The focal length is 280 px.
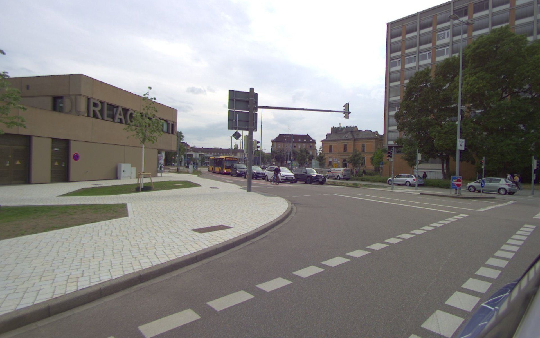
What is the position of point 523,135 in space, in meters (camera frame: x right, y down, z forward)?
(30.48, -3.45, 33.04)

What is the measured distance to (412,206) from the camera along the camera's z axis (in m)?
11.3

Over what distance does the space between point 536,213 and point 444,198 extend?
4.75m

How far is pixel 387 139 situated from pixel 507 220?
221 feet

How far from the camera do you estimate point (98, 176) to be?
2183 centimetres

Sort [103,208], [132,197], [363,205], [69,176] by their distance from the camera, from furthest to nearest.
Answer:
[69,176] > [132,197] > [363,205] > [103,208]

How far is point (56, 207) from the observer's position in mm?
10083

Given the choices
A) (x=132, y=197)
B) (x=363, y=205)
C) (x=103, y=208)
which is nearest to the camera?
(x=103, y=208)

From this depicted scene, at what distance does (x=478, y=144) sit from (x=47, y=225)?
42.1 meters

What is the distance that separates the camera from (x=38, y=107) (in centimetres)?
1731

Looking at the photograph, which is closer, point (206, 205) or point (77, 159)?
point (206, 205)

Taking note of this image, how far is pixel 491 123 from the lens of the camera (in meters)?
33.8

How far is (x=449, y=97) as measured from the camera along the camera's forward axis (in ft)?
122

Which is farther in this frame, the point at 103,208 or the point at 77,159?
the point at 77,159

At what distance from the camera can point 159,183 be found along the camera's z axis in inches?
846

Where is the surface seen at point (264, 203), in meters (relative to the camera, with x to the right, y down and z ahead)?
(-0.07, 1.42, 10.87)

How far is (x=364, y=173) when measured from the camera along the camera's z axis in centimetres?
5190

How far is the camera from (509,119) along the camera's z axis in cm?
3269

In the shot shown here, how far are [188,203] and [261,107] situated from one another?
875cm

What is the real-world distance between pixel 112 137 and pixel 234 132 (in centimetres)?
1225

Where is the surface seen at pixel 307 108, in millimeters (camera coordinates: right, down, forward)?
(2789, -3780, 19037)

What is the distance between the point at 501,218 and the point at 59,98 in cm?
2666

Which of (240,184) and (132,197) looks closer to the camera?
(132,197)
